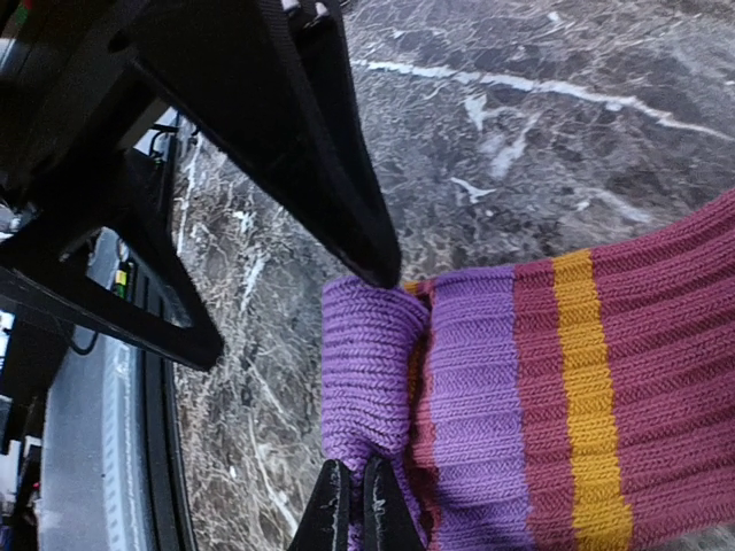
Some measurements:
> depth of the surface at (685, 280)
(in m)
0.069 metres.
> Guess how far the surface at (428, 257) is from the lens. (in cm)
12.0 centimetres.
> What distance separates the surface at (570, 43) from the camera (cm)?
11.1 centimetres.
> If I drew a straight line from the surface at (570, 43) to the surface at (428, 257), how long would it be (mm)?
97 millimetres.
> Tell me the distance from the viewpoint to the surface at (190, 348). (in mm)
113 millimetres.
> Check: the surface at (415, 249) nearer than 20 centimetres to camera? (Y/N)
Y.
